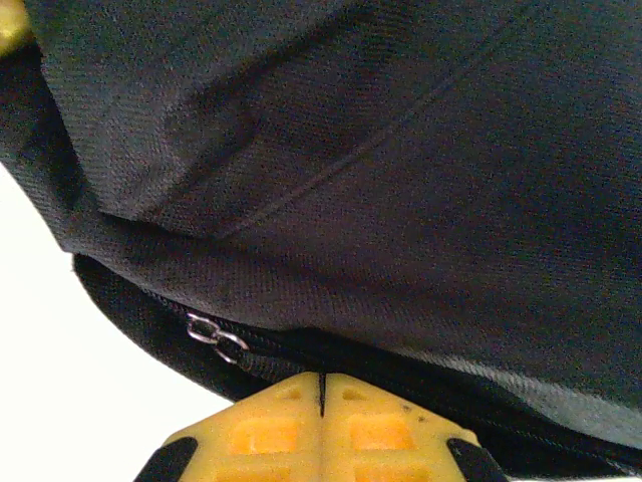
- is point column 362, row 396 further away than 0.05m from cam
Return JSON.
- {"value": true}
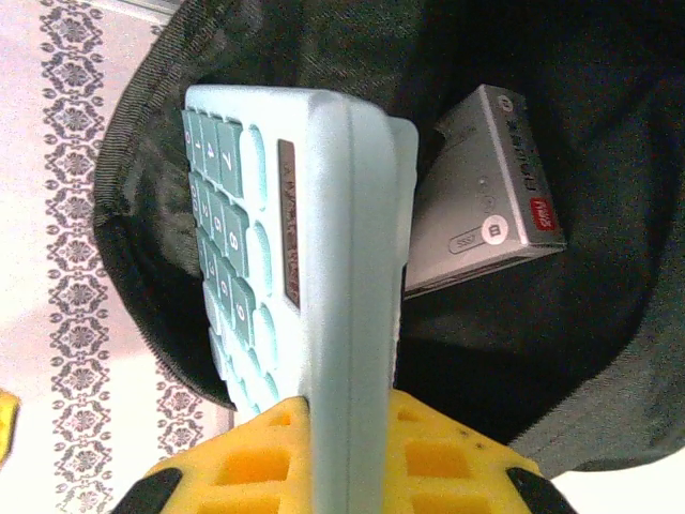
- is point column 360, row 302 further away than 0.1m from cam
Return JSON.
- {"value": false}
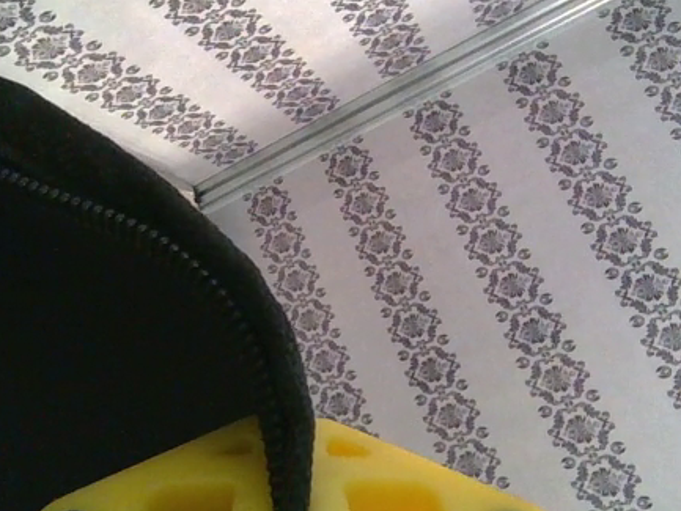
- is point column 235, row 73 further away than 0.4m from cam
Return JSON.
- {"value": true}
